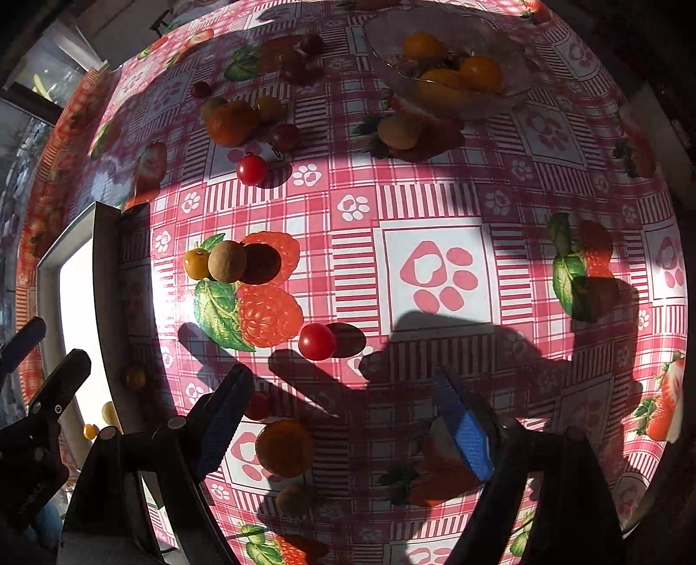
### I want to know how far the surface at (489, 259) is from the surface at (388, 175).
84 mm

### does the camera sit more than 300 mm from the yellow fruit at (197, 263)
Nope

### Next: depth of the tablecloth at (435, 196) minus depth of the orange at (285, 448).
21 mm

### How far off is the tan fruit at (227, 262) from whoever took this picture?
148 mm

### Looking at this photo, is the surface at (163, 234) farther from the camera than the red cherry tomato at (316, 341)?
Yep

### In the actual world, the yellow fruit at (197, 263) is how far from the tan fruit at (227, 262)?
29 mm

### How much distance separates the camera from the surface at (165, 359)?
177 mm

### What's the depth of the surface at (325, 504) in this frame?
155 mm

